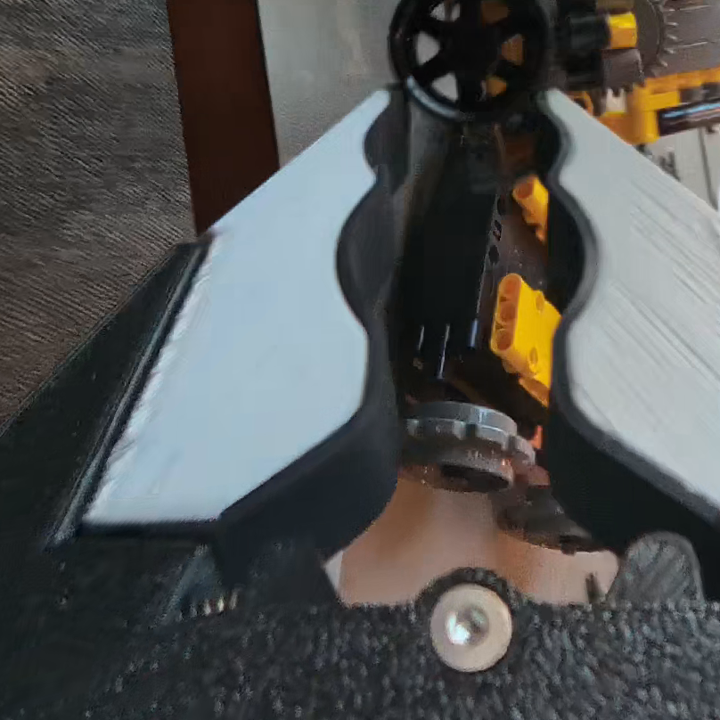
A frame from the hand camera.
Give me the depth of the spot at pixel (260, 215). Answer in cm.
10.1 cm.

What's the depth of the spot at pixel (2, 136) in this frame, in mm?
Estimated at 806 mm.

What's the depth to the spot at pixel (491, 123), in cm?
About 15.5 cm.

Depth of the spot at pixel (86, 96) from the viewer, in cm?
Close to 87.5 cm.

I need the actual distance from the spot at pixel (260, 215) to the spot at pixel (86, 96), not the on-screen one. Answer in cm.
89.1 cm

